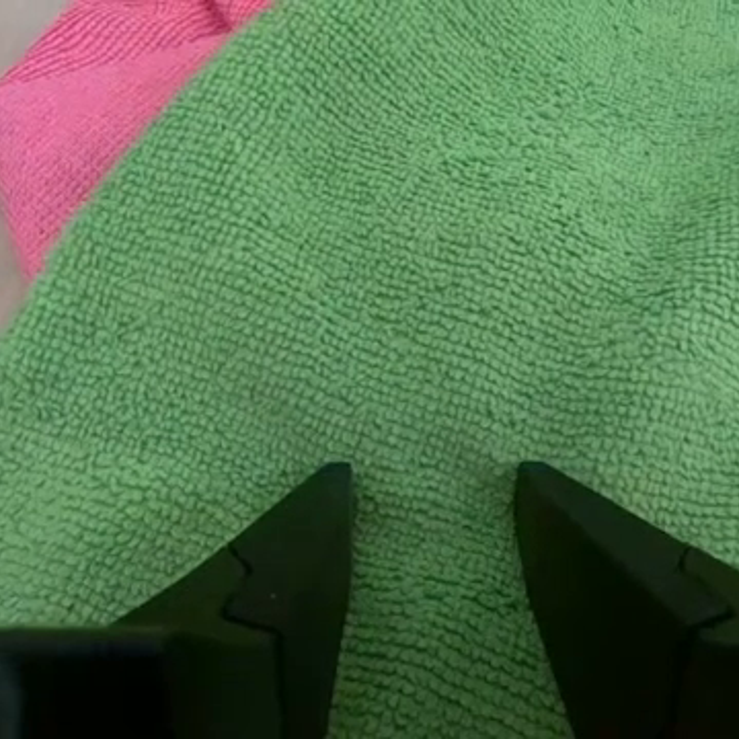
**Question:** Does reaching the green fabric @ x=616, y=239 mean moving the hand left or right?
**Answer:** right

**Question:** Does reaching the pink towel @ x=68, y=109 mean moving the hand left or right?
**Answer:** left

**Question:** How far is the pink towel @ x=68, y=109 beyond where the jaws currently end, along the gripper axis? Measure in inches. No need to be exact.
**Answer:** 2

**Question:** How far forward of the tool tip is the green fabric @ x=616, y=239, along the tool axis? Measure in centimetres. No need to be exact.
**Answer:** 3

